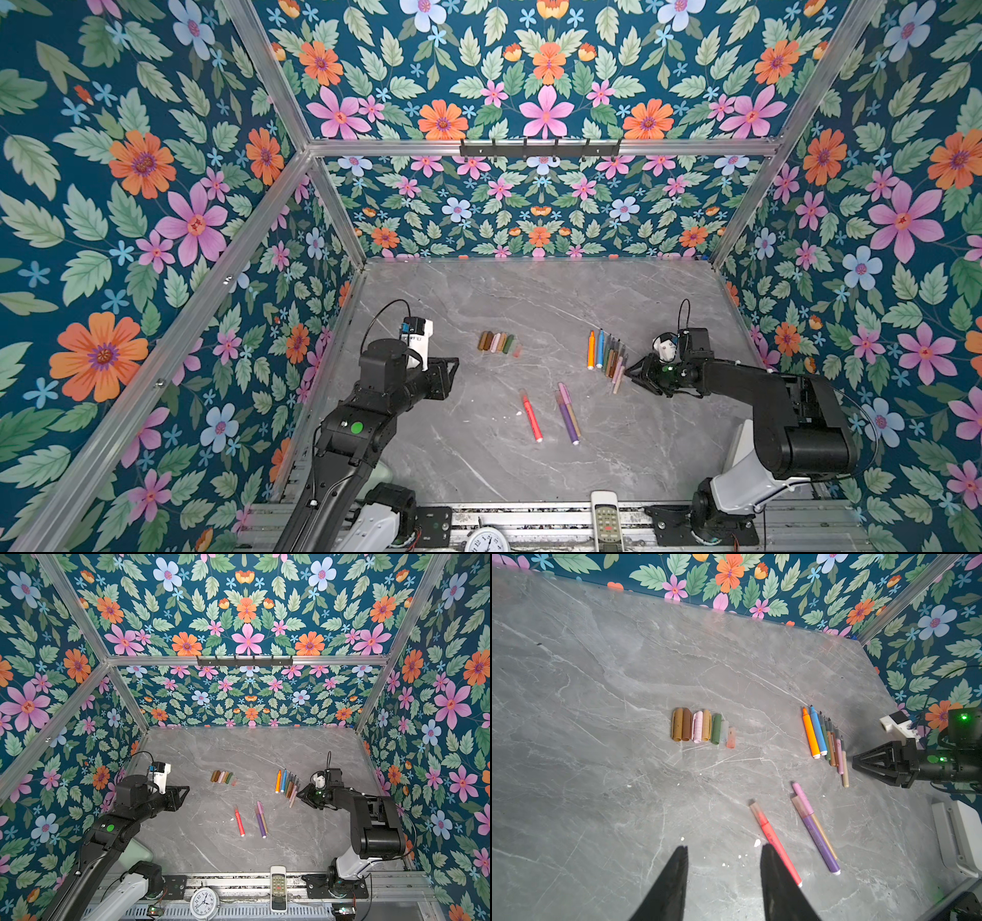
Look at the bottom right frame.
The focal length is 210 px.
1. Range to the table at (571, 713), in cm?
Approximately 30 centimetres
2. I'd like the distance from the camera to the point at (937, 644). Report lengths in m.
Approximately 0.66 metres
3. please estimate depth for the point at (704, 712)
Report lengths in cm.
Approximately 38 centimetres
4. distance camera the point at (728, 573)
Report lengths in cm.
Approximately 51 centimetres
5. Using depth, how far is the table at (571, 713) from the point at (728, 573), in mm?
Approximately 460 millimetres
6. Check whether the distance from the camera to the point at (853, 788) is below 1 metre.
Yes
